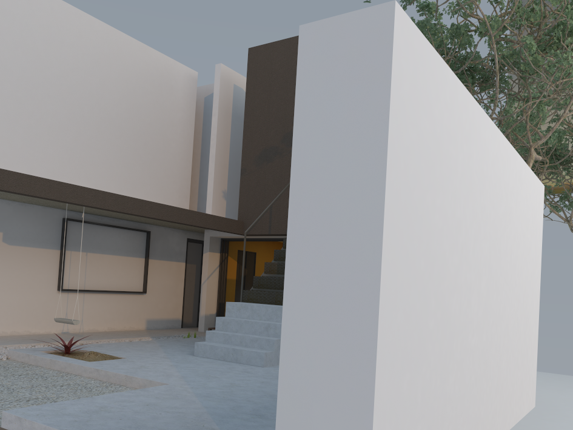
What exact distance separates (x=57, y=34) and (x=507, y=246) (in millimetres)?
8479

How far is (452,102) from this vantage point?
3079mm

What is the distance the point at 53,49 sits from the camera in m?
9.50

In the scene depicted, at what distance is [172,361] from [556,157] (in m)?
11.6

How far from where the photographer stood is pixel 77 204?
7511mm

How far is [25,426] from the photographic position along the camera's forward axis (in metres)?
3.47

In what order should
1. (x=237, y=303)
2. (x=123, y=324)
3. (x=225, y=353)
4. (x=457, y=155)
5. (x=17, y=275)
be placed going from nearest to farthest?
(x=457, y=155), (x=225, y=353), (x=237, y=303), (x=17, y=275), (x=123, y=324)

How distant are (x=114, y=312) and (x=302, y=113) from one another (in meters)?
8.75

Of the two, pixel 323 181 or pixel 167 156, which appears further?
pixel 167 156

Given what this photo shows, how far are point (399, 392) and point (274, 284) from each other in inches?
218

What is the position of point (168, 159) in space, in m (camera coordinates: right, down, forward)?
(-2.53, -1.17, 11.65)

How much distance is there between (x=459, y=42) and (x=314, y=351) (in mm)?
6017

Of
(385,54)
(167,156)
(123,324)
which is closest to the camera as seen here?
(385,54)

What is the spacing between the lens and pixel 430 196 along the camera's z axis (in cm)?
277

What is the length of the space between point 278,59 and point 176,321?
19.2ft

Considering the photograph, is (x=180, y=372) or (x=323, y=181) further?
(x=180, y=372)

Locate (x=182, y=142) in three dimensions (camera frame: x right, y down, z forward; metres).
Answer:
(-2.29, -1.59, 12.02)

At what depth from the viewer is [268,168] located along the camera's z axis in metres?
10.4

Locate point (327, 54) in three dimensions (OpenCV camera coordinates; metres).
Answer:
(0.19, -0.73, 2.55)

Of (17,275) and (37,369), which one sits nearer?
(37,369)

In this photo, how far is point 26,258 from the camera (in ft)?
29.0

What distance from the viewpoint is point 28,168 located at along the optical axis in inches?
354

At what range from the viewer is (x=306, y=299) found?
7.93 ft
